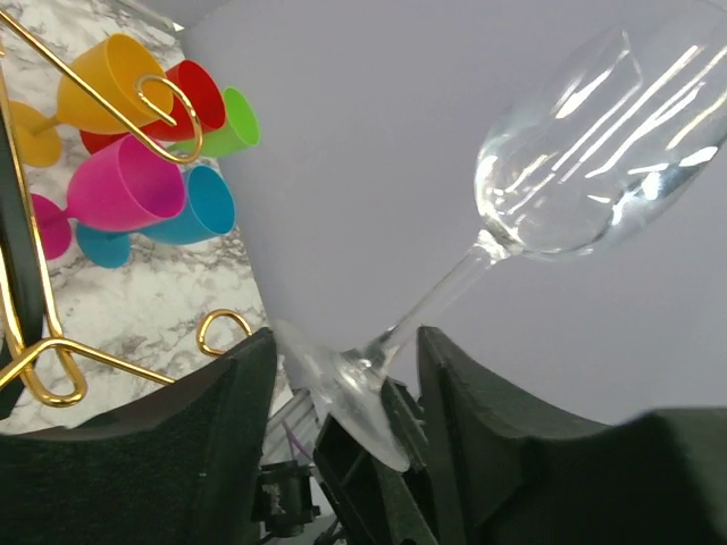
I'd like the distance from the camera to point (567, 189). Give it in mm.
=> approx. 152 mm
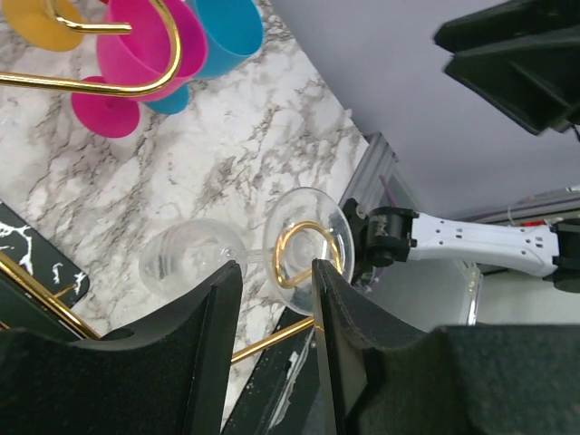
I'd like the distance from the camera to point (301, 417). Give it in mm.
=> approx. 527 mm
